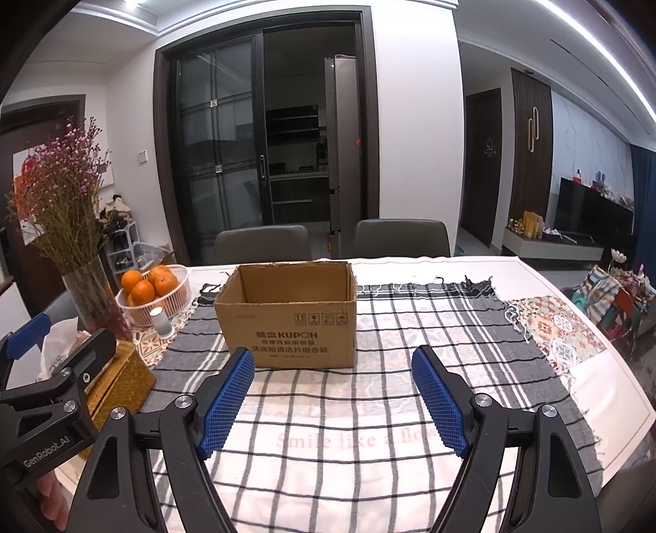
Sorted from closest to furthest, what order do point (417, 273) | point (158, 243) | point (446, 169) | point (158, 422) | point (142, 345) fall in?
point (158, 422) < point (142, 345) < point (417, 273) < point (446, 169) < point (158, 243)

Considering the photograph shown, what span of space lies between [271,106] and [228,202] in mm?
2307

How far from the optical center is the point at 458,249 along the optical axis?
8.534 feet

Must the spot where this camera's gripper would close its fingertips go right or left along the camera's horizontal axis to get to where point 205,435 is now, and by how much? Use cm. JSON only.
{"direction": "left", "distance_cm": 4.1}

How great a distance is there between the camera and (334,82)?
136.1cm

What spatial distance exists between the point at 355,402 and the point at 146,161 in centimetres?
203.6

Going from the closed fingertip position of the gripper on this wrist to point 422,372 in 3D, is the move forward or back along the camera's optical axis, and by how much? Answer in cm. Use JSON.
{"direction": "back", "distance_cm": 2.7}

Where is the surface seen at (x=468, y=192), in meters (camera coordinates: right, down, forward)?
(2.065, -1.370, 3.259)

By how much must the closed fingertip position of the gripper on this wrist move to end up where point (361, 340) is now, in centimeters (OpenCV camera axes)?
(6.0, 8.4, 38.6)

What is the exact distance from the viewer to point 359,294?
2.206 feet

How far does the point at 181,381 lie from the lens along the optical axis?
41.1cm

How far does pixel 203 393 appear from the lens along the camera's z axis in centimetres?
7.7

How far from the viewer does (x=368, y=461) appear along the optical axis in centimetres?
28.7

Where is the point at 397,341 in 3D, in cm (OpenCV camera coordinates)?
(13.5, 12.3, 50.3)

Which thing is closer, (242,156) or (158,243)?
(242,156)

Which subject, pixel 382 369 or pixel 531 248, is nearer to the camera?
pixel 382 369

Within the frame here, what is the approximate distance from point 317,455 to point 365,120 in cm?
164.8

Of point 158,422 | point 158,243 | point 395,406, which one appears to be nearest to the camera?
point 158,422

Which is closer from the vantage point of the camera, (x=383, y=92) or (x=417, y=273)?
(x=417, y=273)

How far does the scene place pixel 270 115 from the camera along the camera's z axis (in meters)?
2.947

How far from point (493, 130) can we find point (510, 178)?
2.409 feet

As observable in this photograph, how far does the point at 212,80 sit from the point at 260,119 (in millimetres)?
532

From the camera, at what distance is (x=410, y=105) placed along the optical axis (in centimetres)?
124.1

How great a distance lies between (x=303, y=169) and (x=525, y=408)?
3771 millimetres

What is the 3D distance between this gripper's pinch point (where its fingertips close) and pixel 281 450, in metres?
0.284

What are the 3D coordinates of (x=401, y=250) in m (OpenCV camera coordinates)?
(0.254, -0.118, 0.901)

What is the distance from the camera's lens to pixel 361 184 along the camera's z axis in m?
1.719
